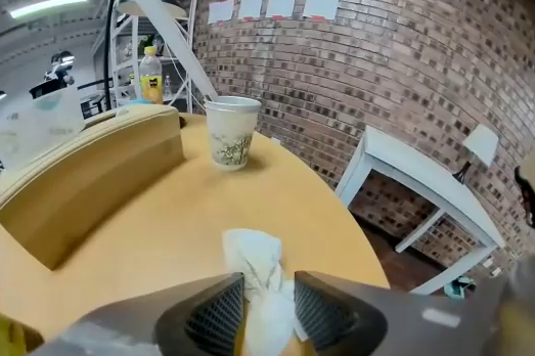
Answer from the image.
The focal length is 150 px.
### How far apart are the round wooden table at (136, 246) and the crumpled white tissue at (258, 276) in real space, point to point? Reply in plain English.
Somewhere around 12.0 cm.

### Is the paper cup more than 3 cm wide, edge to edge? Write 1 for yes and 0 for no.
1

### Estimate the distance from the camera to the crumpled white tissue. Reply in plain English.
10.9 cm.

